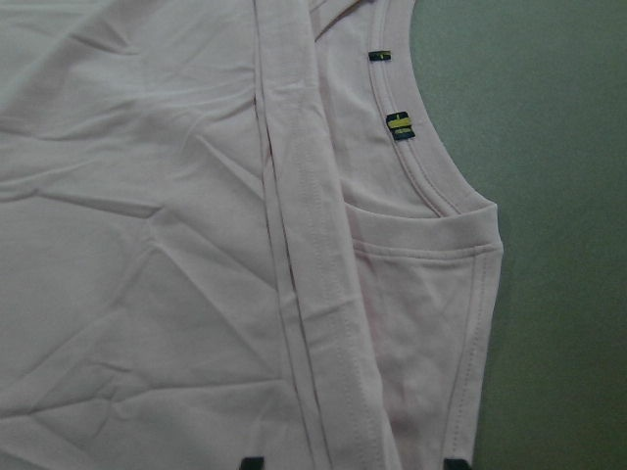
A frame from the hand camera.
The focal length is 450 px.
<question>The point at [489, 276] — depth? Use meters. Number only.</question>
<answer>0.205</answer>
<question>Estimate how far the point at [489, 276] lies from the point at [483, 239] in the physical scene. Use meters. Number only.</question>
<answer>0.018</answer>
<question>Is it the point at [105, 65] or the point at [386, 432] that's farther from the camera?</question>
<answer>point at [105, 65]</answer>
<question>Estimate how far the point at [303, 169] lies from the point at [386, 432] in the physical scene. Use meters. Number only.</question>
<answer>0.127</answer>
<question>How much distance separates the camera from the point at [260, 166]? Use meters. Number only.</question>
<answer>0.236</answer>
<question>How far off is the point at [303, 169] from whoever took this picture? Use meters. Number only.</question>
<answer>0.229</answer>
<question>I want to know how far the point at [571, 243] is from the point at [105, 65]. Use meters. Number only.</question>
<answer>0.274</answer>
